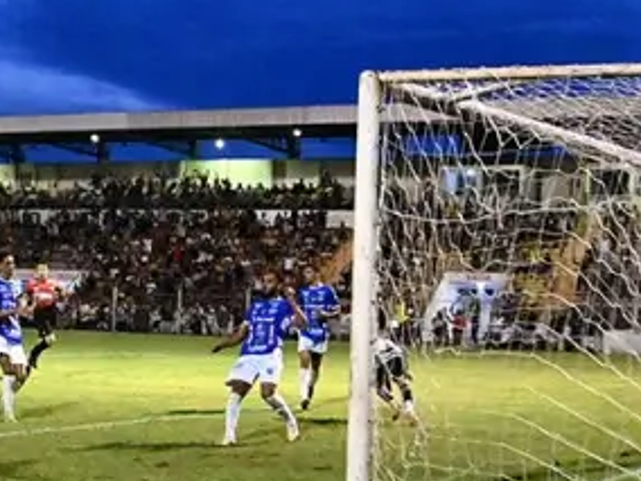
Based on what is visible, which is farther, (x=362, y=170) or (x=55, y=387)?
(x=55, y=387)

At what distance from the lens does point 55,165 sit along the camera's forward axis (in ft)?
197

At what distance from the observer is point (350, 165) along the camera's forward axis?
54671 millimetres

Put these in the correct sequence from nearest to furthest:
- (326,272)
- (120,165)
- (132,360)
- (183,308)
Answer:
(326,272), (132,360), (183,308), (120,165)

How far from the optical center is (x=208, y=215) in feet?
172

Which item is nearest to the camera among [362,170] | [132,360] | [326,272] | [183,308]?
[362,170]

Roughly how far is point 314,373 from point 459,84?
1073 centimetres

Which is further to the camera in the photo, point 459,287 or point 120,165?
point 120,165

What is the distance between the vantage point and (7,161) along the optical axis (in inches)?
2424

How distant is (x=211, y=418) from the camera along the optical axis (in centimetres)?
1685

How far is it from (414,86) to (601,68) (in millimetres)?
1171

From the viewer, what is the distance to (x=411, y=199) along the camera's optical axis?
369 inches

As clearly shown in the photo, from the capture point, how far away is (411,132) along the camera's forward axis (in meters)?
9.20

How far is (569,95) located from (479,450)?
18.4 ft

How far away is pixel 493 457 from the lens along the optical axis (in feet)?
44.2

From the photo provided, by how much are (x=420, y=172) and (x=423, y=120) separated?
46cm

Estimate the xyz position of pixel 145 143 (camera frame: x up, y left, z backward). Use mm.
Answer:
(4054, 7323, -57483)

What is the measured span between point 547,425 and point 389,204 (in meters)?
8.86

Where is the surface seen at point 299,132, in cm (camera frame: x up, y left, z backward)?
(418, 86, -5367)

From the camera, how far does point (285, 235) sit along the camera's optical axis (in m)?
49.0

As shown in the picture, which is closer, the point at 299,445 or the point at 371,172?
the point at 371,172

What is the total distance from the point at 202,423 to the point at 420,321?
212 inches

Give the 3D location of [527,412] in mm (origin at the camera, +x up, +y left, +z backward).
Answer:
(-2295, -2750, -18467)
